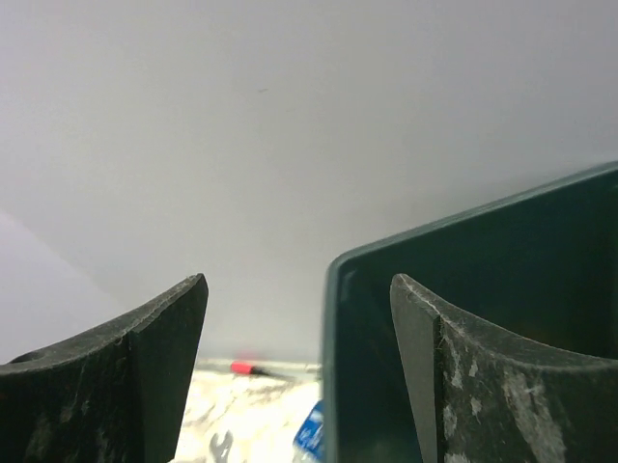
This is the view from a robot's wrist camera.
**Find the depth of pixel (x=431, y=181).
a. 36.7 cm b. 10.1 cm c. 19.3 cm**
a

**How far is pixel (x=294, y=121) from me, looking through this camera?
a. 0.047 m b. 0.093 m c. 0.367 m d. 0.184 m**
c

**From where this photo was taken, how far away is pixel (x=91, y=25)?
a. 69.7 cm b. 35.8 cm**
b

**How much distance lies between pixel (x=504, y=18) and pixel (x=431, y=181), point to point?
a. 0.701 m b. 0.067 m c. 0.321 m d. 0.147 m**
d

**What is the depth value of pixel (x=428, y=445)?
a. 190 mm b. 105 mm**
b

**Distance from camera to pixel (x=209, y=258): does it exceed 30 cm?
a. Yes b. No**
a

